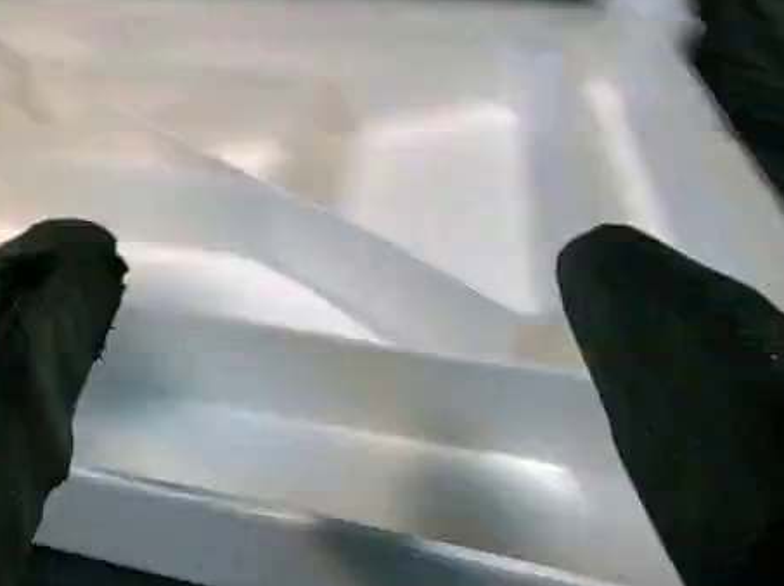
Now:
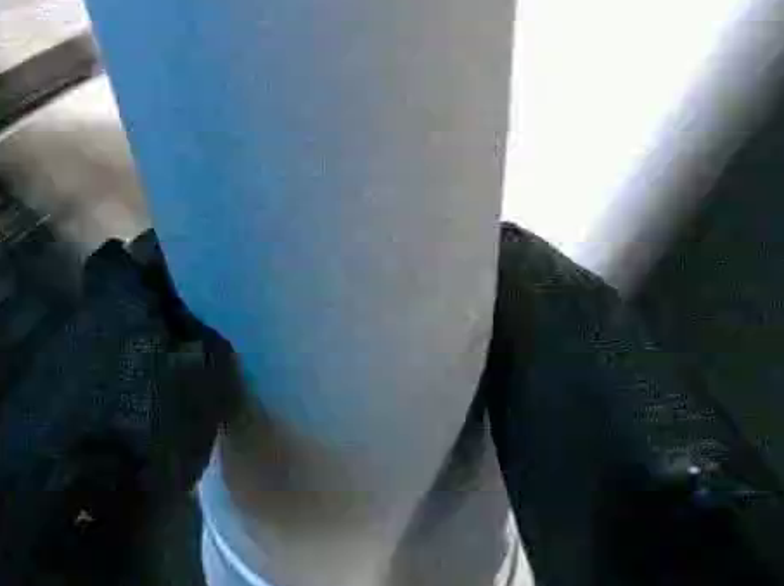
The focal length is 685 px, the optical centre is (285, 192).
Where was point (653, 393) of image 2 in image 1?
on the gripper
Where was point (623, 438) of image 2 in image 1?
on the gripper
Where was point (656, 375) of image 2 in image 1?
on the gripper
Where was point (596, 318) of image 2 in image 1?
on the gripper
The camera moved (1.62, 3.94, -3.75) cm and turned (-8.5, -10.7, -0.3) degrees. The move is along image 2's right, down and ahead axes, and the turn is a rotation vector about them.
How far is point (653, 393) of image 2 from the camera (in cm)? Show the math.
Match in image 1: it moves with the camera, so can't triangulate
Estimated depth ≈ 6.8 cm
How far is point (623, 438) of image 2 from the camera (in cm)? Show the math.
Match in image 1: it moves with the camera, so can't triangulate
Estimated depth ≈ 6.5 cm
